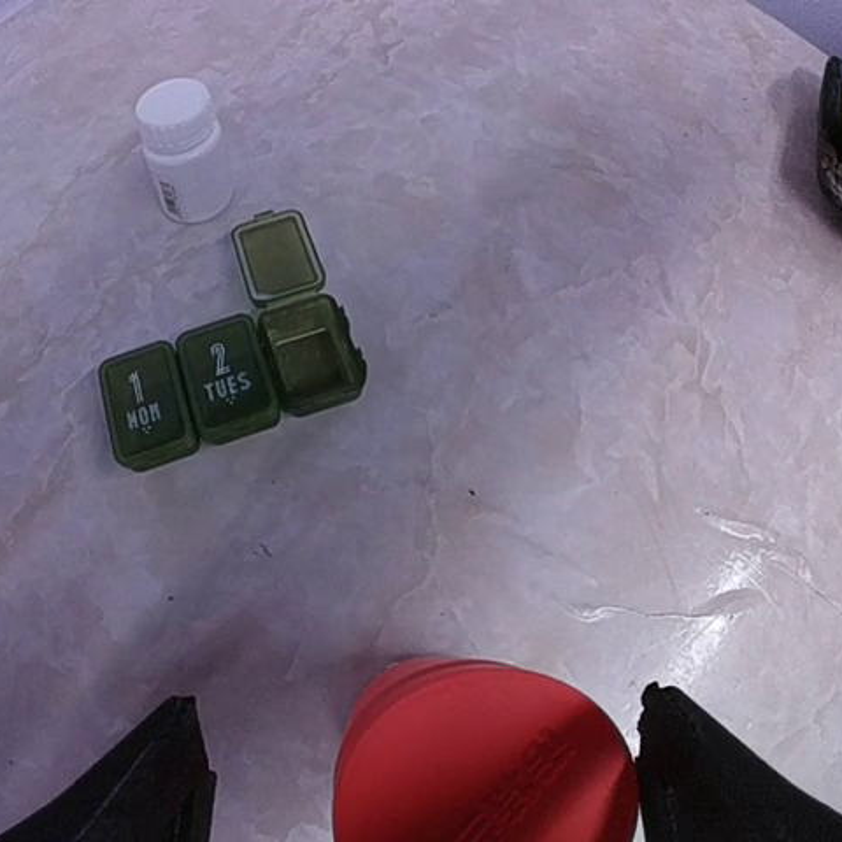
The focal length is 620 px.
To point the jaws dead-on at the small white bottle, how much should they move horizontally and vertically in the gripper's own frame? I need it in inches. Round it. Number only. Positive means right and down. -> (-3, -4)
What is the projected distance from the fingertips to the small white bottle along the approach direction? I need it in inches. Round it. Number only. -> 6
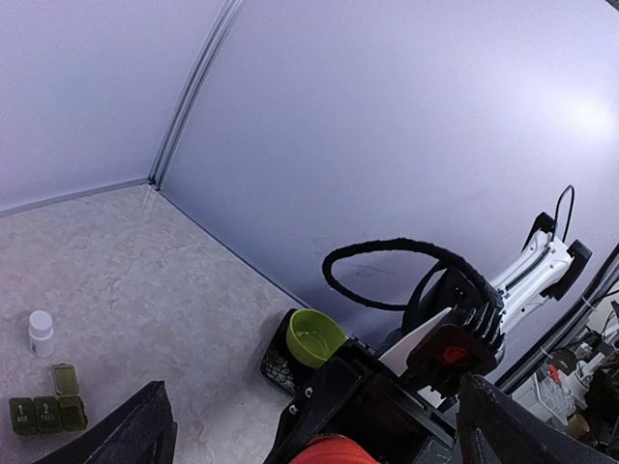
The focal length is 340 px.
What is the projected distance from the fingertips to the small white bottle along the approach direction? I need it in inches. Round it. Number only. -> 6
